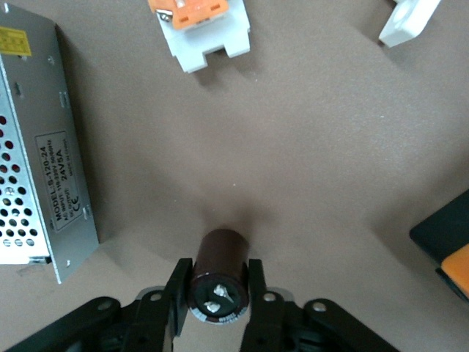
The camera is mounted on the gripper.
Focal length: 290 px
Which horizontal direction in the frame leads the power supply @ (37,147) to the capacitor @ (218,279)?
Answer:
Right.
Looking at the gripper camera image, is the capacitor @ (218,279) narrower than 0.01 metres?
Answer:
No.
Compared with the power supply @ (37,147), is the capacitor @ (218,279) down or up in the picture?
Answer:
Down.
